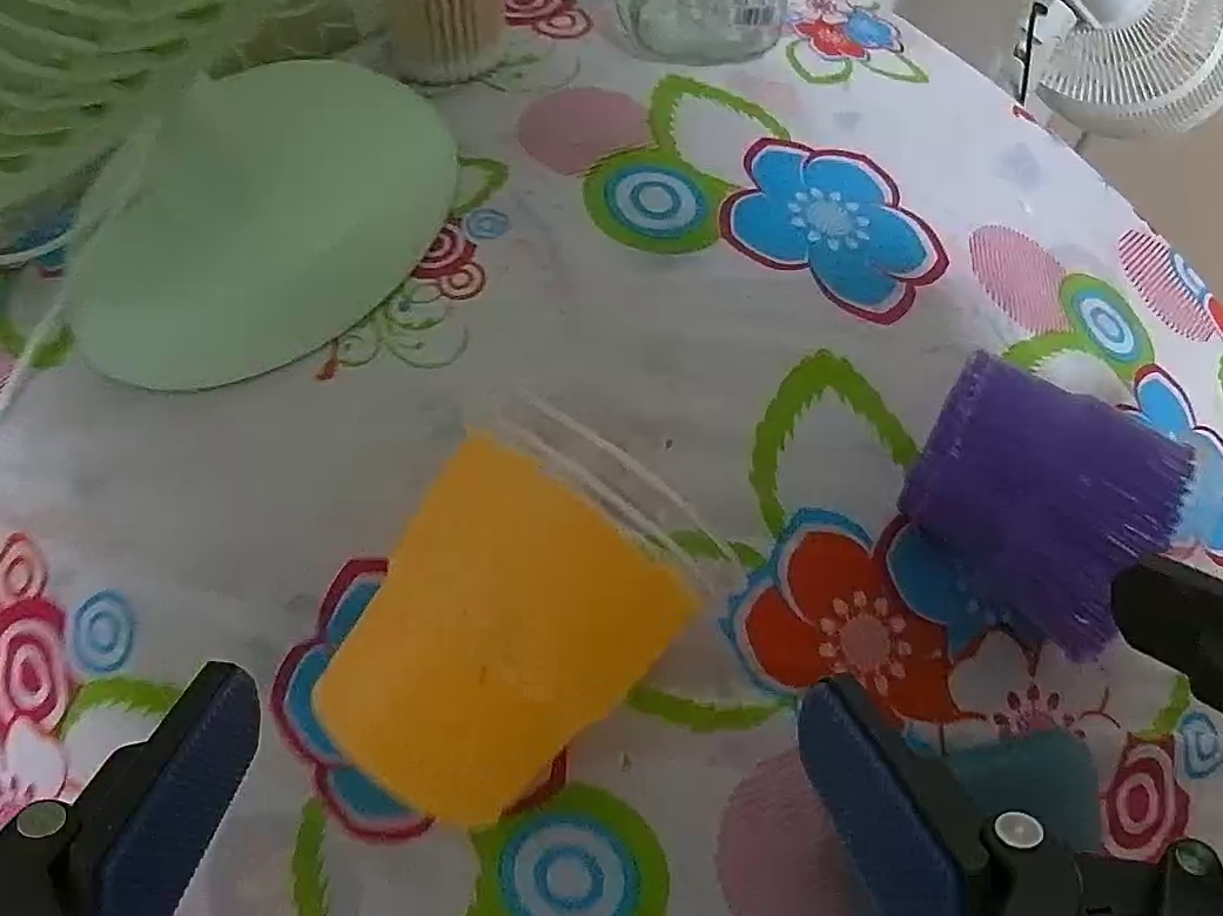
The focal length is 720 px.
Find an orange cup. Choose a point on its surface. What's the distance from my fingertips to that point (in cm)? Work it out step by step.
Where the fingertips would meet: pixel (522, 657), depth ~ 13.1 cm
Orange cup: pixel (504, 632), depth ~ 13.5 cm
Forward = object depth - fingertip depth = 13.5 - 13.1 = 0.4 cm
Right of the fingertips ~ -0.3 cm
Down from the fingertips ~ -0.4 cm
Distance = sqrt(forward**2 + right**2 + down**2) = sqrt(0.4**2 + (-0.3)**2 + (-0.4)**2) = 0.6 cm
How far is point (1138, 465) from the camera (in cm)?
12.9
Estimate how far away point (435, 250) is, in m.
0.253
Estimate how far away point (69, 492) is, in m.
0.224
